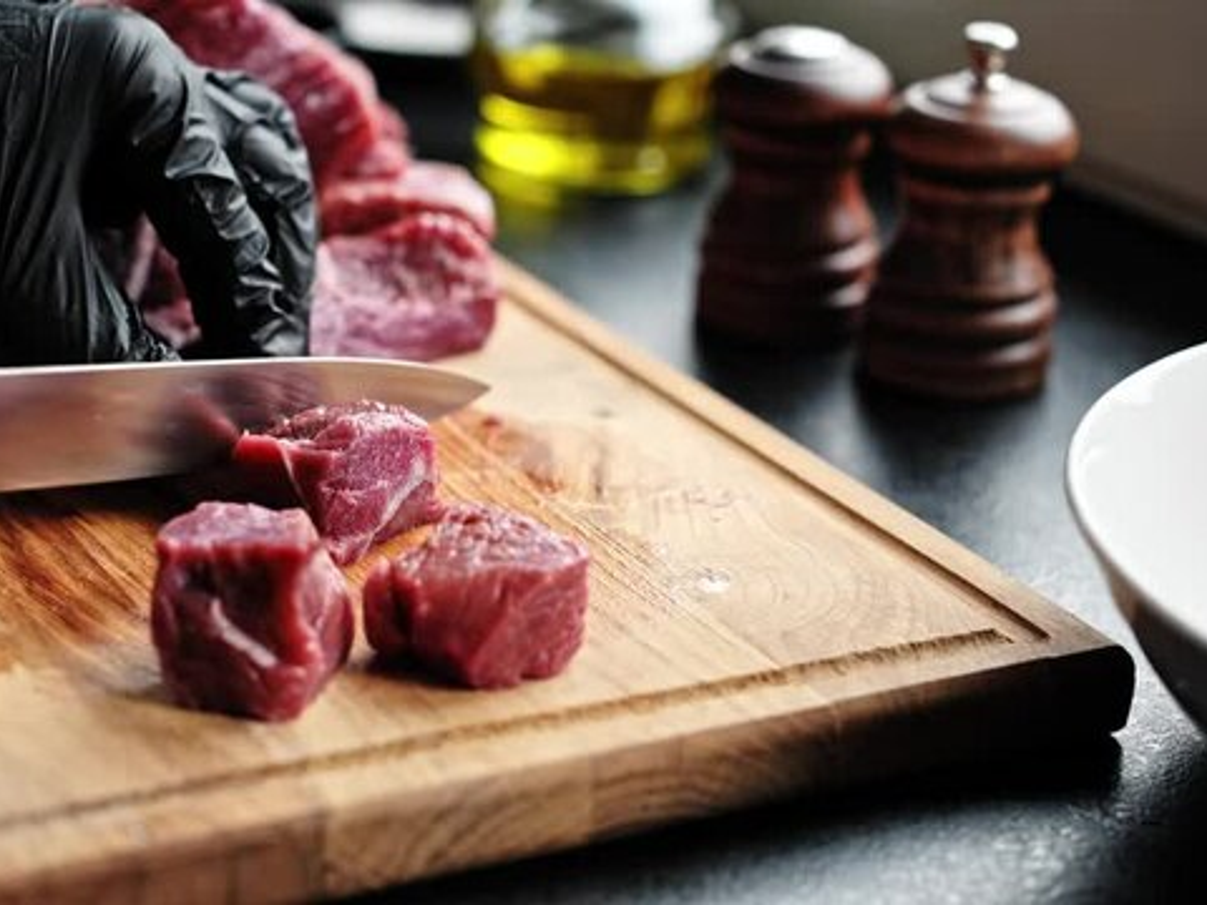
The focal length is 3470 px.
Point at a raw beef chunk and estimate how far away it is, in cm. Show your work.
Location: (481, 599)
Endpoints: (365, 612), (587, 589)
Size in the image = √((587 − 365)² + (612 − 589)²) = 223 px
Real size ≈ 4.9 cm
Depth = focal length × real size / size in the image = 3470 × 4.9 / 223 = 76.2 cm
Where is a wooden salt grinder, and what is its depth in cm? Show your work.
Location: (971, 235)
Endpoints: (946, 395), (997, 23)
Size in the image = √((997 − 946)² + (395 − 23)²) = 375 px
Real size ≈ 10.5 cm
Depth = focal length × real size / size in the image = 3470 × 10.5 / 375 = 97.2 cm
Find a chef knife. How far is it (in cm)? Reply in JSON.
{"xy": [124, 413], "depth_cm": 84.5}
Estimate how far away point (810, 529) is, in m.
0.860
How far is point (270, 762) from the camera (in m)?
0.738
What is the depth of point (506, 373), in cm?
96.6
